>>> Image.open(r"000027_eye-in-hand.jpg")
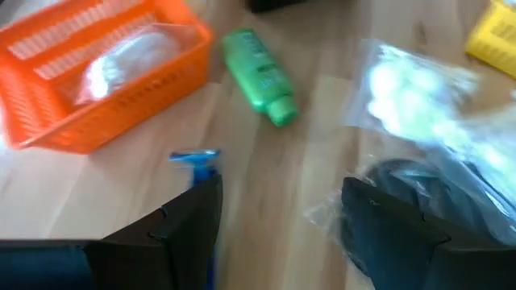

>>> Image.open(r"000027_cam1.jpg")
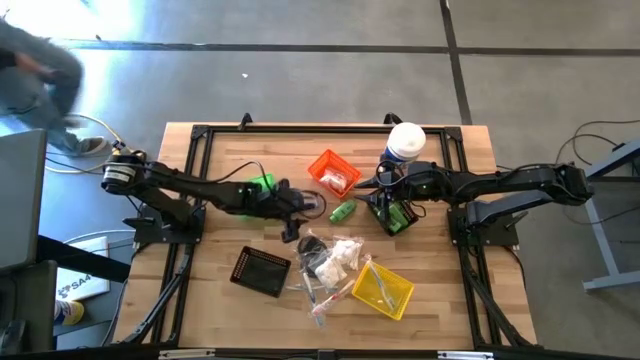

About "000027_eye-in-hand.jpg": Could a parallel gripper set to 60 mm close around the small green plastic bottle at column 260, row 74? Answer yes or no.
Yes.

